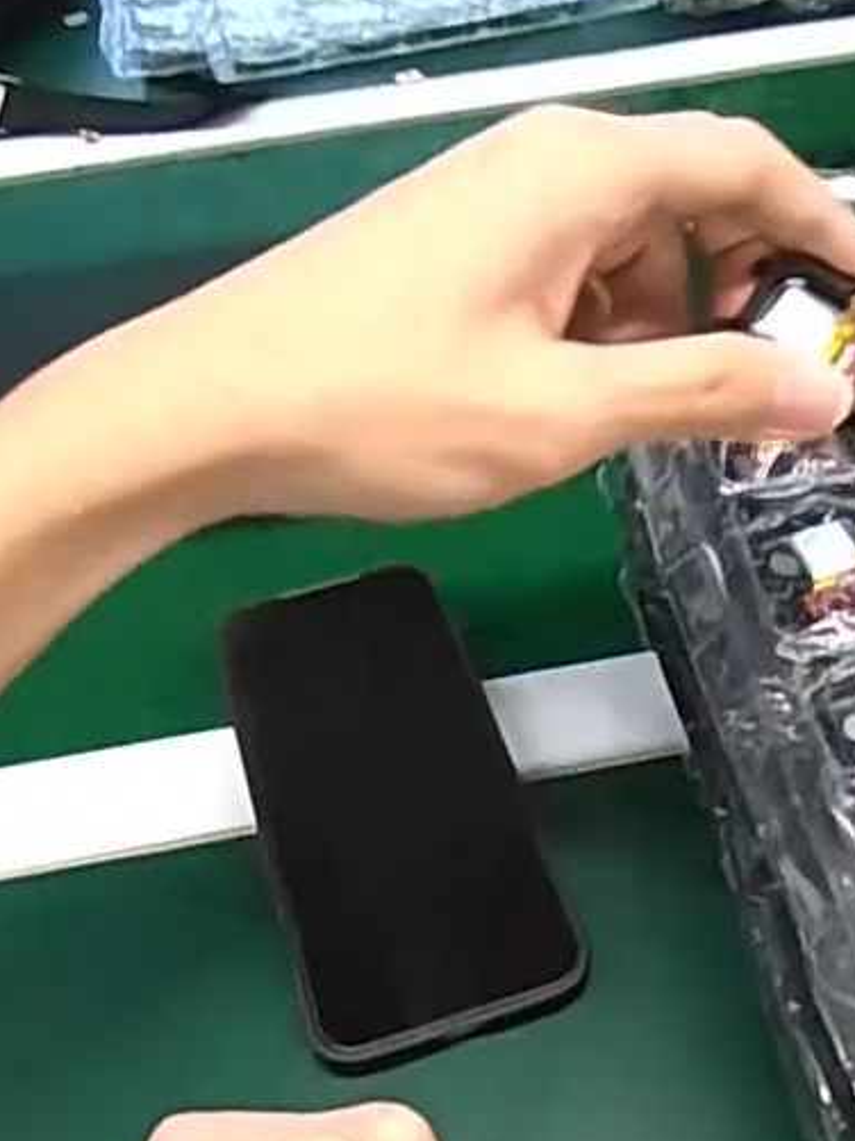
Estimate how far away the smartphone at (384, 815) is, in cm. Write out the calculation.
Edge pixels: (327, 584), (457, 1041)
True span across the line of sight: about 14.5 cm
Span in the image = sqrt((457 - 327)^2 + (1041 - 584)^2) = 475 px
Focal length: about 1290 px
Distance = focal length * true span / span in the image = 1290 * 14.5 / 475 = 39.4 cm
